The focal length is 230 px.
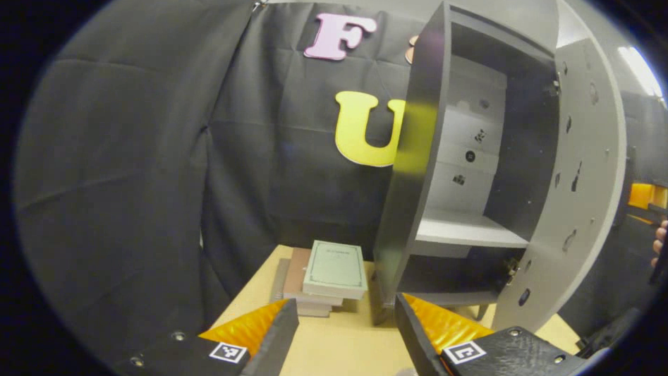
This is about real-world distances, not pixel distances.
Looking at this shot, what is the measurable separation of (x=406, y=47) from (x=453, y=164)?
66.8 centimetres

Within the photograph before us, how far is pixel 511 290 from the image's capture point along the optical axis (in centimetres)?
41.3

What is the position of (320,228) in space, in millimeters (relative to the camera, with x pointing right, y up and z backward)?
(-59, -197, -955)

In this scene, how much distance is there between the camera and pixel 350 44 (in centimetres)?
81.5

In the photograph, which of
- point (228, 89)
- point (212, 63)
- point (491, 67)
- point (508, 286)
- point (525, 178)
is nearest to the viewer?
point (508, 286)

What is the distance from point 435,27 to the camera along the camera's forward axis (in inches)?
15.22

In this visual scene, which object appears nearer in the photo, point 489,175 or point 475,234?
point 475,234

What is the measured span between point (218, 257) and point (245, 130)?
679mm

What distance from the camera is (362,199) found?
92.4cm

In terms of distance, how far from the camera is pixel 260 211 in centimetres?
92.8

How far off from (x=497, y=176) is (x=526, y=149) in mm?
182

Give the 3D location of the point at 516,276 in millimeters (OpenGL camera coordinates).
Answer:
(493, -278, -415)

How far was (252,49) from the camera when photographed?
79.9 cm

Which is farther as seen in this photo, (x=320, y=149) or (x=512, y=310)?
(x=320, y=149)

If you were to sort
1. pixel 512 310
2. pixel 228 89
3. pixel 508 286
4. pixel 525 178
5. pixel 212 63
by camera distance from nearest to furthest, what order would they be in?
pixel 512 310 → pixel 508 286 → pixel 525 178 → pixel 212 63 → pixel 228 89

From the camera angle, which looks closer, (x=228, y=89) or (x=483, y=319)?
(x=483, y=319)

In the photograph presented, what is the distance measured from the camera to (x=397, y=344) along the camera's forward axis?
0.459 metres

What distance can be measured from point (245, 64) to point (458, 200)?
108.5cm

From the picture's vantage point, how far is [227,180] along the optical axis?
34.98 inches

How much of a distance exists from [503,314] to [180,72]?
1.371 metres

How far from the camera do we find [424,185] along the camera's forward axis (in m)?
0.411

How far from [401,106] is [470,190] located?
473 mm

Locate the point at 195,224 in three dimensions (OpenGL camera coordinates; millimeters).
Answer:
(-582, -172, -806)
